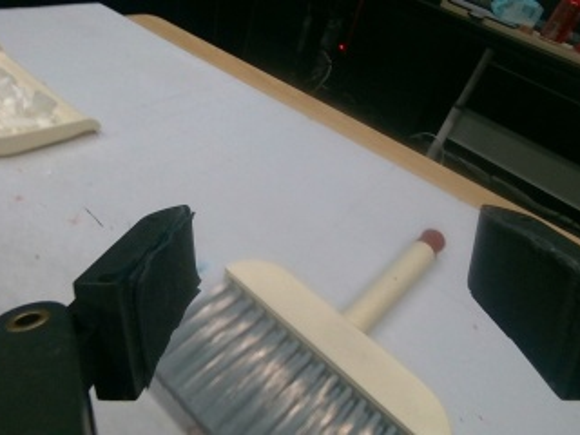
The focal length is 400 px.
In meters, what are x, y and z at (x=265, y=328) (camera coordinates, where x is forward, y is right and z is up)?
(0.231, -0.014, -0.065)

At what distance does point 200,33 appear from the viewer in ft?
4.869

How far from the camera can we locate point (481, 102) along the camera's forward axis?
1.520 metres

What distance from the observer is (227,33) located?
4.805 feet

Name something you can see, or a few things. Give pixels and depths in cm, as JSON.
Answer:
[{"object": "brush", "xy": [327, 354], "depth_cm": 22.0}]

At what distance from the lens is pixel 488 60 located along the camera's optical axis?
1.401m

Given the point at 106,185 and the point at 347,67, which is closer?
the point at 106,185

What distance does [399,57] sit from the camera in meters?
1.776

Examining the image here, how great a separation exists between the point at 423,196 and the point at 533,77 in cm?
128.2

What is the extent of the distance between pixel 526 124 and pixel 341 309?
5.015ft

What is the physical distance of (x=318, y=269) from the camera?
301 millimetres

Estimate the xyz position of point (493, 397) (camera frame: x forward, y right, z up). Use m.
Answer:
(0.251, 0.133, -0.117)

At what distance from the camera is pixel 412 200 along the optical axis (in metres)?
0.405

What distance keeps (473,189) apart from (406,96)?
143.1 cm

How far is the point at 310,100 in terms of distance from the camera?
0.574m

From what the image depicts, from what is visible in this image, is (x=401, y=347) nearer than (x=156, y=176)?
Yes

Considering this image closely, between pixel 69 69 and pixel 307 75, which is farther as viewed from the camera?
pixel 307 75

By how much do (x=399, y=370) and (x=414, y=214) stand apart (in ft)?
0.643
